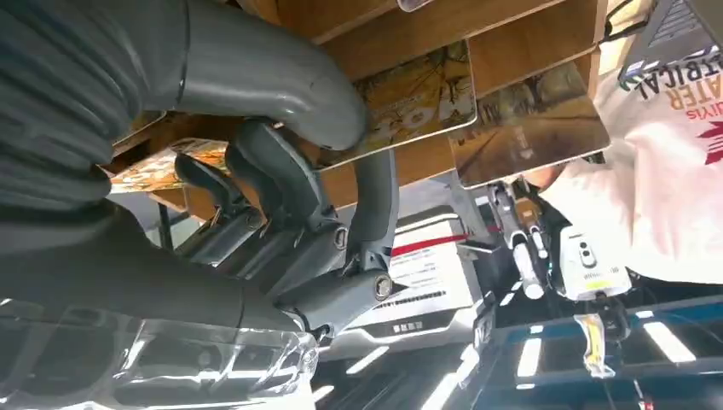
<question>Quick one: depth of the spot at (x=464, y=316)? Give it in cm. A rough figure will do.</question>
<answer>481 cm</answer>
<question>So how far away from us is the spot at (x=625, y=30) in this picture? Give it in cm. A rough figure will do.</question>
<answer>37 cm</answer>
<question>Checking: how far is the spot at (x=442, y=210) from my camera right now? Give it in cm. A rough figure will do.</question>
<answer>468 cm</answer>
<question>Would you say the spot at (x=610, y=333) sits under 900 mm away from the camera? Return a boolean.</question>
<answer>false</answer>
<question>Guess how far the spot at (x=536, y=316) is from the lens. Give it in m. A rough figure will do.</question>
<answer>4.78 m</answer>
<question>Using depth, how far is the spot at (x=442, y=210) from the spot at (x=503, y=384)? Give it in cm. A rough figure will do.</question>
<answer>208 cm</answer>
